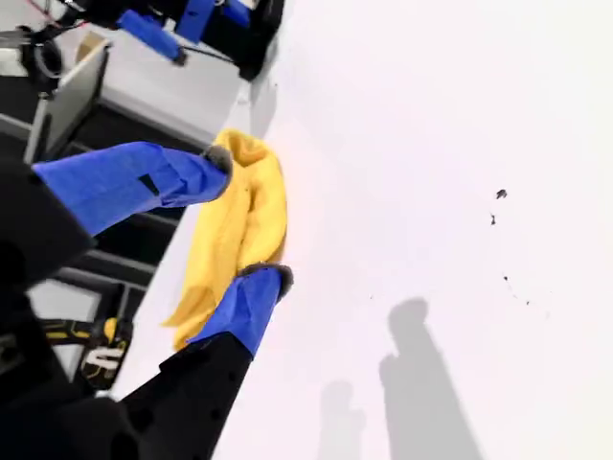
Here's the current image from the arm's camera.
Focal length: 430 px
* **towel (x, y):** (x=240, y=231)
